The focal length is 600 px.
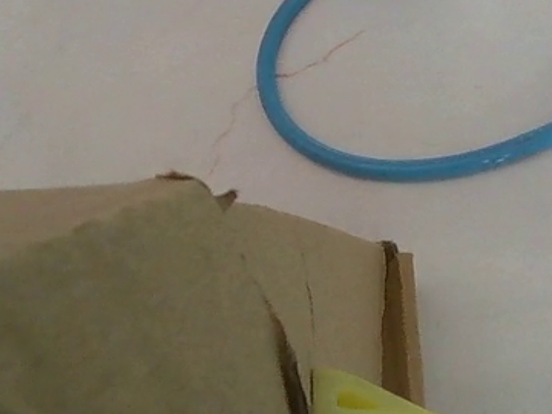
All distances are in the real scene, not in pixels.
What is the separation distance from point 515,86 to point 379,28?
7.0cm

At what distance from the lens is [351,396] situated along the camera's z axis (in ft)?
0.275

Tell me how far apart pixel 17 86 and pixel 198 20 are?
0.365 feet

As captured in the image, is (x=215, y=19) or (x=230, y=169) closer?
(x=230, y=169)

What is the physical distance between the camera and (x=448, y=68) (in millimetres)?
265

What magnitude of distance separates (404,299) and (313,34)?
14.6cm

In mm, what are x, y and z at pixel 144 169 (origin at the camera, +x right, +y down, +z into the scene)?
(-64, -18, 297)

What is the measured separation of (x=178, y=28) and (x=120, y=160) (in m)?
0.078

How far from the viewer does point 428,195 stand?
25.1cm

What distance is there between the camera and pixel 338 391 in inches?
3.32

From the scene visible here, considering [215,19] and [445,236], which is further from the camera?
[215,19]

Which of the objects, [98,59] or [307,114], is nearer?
[307,114]

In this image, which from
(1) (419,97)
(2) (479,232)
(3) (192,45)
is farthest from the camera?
(3) (192,45)

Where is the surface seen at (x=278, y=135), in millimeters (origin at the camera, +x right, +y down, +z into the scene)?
(1, -33, 281)

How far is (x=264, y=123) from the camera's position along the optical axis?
0.936ft

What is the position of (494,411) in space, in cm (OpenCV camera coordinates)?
(8.0, 7.5, 21.9)

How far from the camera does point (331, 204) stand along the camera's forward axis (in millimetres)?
262

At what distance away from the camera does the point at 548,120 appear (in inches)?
9.65

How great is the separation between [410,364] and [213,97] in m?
0.165

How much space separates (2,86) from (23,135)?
0.039 m

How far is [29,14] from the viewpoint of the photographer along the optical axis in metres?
0.356

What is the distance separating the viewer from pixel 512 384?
0.220 m

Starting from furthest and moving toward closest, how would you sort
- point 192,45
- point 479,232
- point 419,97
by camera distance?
point 192,45 > point 419,97 > point 479,232
